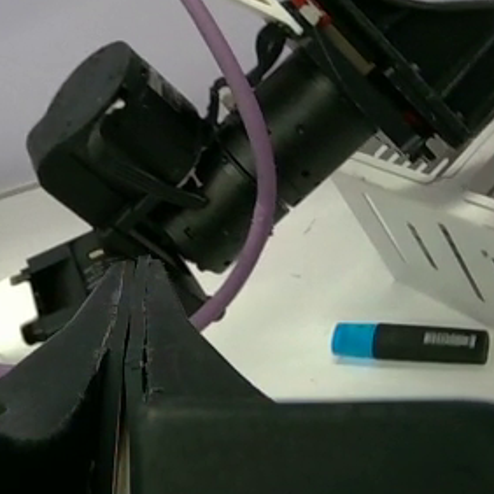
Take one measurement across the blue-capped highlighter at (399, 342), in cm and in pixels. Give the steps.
Real span ≈ 10.5 cm
Edges: (332, 339), (487, 346)
Span in the image = √((487 - 332)² + (346 - 339)²) = 155 px
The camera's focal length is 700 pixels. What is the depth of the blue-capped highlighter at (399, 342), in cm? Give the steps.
Distance from the camera = focal length × real span / span in the image = 700 × 10.5 / 155 = 47.4 cm
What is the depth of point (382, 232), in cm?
46.4
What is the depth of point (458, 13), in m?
0.30
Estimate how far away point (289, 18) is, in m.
0.29
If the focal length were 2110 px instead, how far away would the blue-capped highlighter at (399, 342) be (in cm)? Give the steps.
Distance from the camera = focal length × real span / span in the image = 2110 × 10.5 / 155 = 142.9 cm
